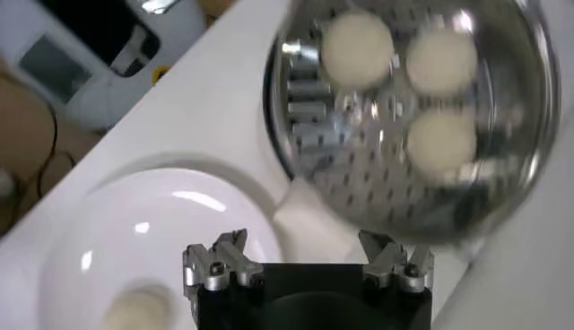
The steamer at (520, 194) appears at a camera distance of 29 cm.
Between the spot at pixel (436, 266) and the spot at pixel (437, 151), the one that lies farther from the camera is the spot at pixel (436, 266).
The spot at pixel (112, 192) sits 39 cm from the camera.
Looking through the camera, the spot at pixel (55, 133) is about 104 cm away.
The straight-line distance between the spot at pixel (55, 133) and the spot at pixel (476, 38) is 126 cm.
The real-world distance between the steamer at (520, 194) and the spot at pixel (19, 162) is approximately 138 cm.
